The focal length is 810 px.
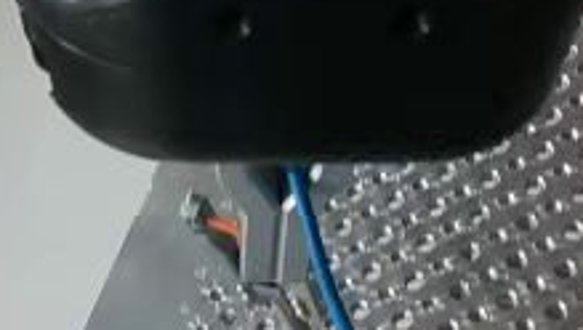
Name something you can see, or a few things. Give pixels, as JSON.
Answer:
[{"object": "clip", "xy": [248, 235]}, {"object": "blue cable", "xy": [334, 299]}]

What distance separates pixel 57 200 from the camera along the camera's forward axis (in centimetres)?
134.4

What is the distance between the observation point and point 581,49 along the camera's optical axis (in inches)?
16.82

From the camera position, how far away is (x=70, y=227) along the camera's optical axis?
1.314 metres

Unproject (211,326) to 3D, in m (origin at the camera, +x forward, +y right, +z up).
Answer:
(0.388, -0.039, -0.078)

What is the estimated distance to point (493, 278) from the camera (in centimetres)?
37.2

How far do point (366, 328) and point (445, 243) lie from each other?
55mm

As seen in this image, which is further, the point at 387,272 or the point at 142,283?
the point at 142,283

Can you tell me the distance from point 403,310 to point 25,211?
1085mm

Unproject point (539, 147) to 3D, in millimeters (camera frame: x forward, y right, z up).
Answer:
(402, 117, 8)

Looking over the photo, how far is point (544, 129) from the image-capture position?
40.7 cm

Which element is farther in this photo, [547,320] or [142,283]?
[142,283]

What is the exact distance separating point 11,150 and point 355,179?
1129 mm

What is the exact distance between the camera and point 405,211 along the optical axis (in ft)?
1.306

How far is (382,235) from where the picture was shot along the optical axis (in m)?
0.397

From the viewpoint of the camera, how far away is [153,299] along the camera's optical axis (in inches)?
15.80

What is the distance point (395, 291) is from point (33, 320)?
98.5 cm
